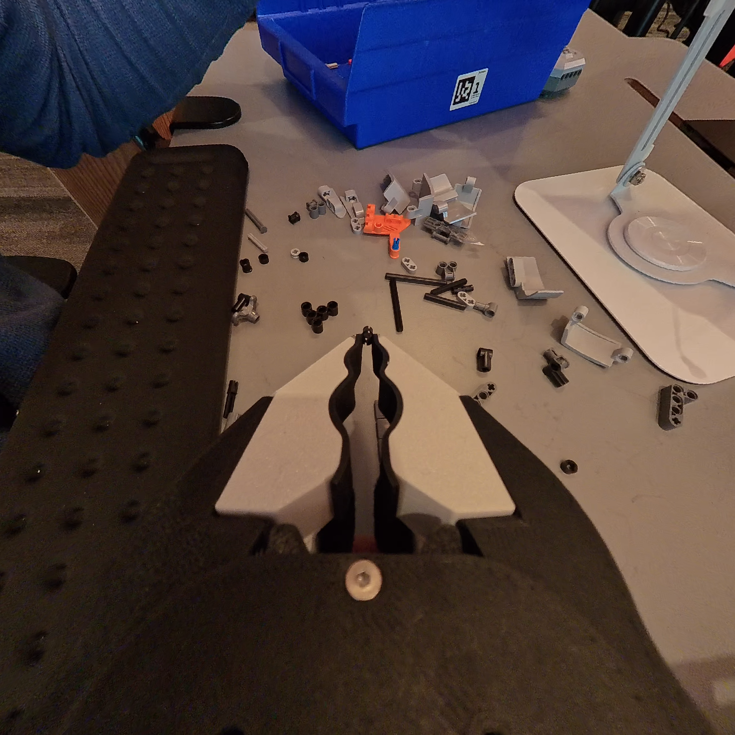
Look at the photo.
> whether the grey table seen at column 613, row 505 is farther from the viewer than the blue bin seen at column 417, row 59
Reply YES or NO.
NO
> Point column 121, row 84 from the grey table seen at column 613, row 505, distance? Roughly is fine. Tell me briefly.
approx 46 centimetres
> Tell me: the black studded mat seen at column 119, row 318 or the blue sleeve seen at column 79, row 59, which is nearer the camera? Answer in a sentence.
I'd say the black studded mat.
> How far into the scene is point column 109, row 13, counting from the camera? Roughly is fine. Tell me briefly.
Approximately 22 centimetres.
